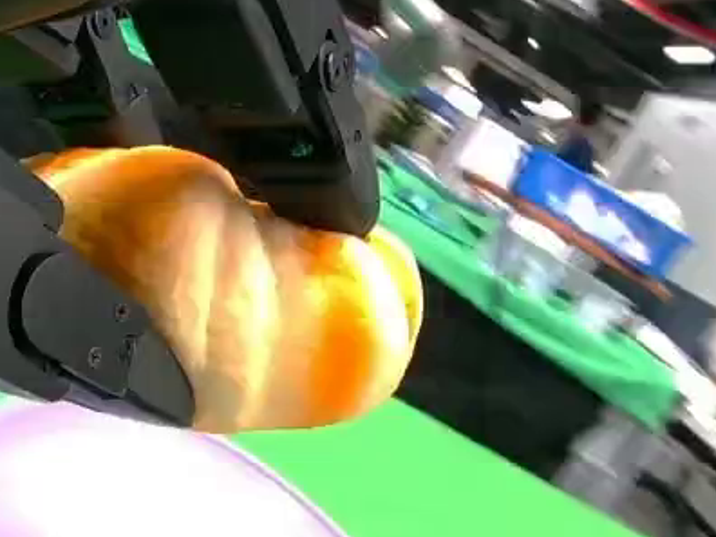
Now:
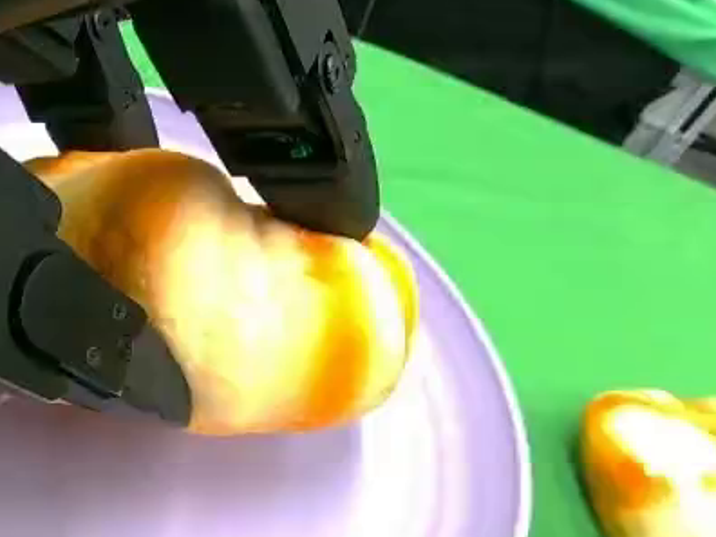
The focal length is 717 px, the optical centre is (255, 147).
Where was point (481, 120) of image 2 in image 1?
[434, 450]
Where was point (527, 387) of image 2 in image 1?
out of view
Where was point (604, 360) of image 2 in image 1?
out of view
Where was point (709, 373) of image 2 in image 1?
out of view
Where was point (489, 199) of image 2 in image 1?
out of view
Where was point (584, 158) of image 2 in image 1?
[528, 497]
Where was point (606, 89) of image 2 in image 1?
[541, 419]
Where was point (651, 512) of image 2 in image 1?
out of view
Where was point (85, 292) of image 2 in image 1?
on the gripper
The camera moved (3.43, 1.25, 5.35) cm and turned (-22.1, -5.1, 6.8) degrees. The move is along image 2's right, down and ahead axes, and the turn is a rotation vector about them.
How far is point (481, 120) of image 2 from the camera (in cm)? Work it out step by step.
Same point in image 1: (434, 450)
Lens distortion: small
With the camera's turn undone = (434, 450) rotated by (22.1, 5.1, -6.8) degrees = (505, 136)
Disparity in x = 505 - 481 = 24 px
Pixels from centre = 505 - 255 = 250 px
Depth = (focal length * move right - pixels from centre * move ahead) / disparity = (717 * 3.43 - 250 * 5.35) / 24 = (2459.31 - 1337.5) / 24 = 1121.81 / 24 = 46.7 cm
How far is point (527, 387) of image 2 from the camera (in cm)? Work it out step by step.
Same point in image 1: out of view, so can't triangulate
Depth ≈ 25.1 cm
